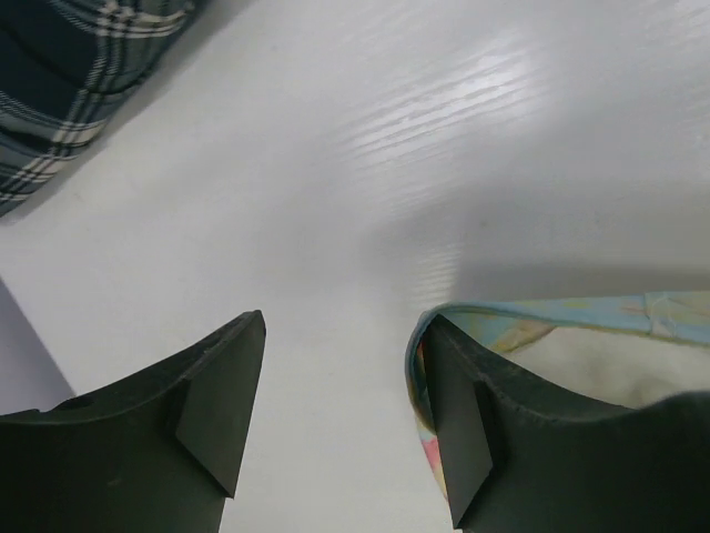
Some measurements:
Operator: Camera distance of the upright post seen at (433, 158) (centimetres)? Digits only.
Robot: Upright post not visible
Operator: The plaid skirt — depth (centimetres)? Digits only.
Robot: 19.6
